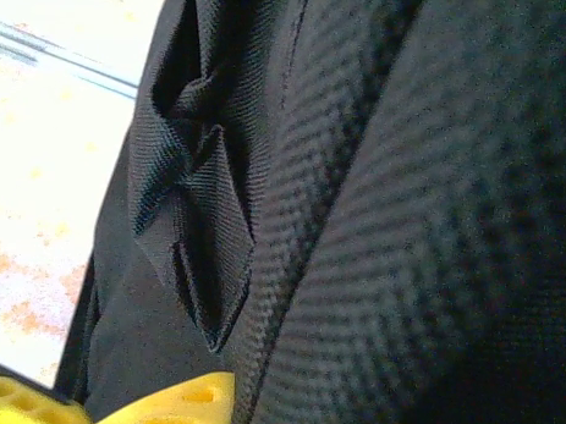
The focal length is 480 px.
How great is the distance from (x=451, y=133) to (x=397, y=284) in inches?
0.53

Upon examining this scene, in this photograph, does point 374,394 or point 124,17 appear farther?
point 124,17

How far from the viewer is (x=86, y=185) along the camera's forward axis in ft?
2.395

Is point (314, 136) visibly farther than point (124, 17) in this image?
No

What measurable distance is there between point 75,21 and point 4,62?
0.467 ft

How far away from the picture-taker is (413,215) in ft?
0.133

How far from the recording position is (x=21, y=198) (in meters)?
0.680

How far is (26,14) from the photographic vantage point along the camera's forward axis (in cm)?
68.1

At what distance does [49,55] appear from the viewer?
0.734 meters

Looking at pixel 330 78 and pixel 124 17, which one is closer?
pixel 330 78

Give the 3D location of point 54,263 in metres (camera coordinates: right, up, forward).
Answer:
(-0.335, -0.075, 0.679)

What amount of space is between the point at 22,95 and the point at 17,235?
8.71 inches

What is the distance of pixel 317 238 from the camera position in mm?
53

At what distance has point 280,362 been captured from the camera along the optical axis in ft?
0.182

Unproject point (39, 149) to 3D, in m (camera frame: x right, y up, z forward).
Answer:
(-0.373, 0.096, 0.710)

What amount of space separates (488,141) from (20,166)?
77.4 cm

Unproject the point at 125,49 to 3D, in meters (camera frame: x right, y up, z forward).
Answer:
(-0.243, 0.250, 0.723)

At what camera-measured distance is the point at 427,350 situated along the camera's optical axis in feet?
0.140

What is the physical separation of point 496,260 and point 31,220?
0.749 metres

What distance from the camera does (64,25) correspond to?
0.692 m
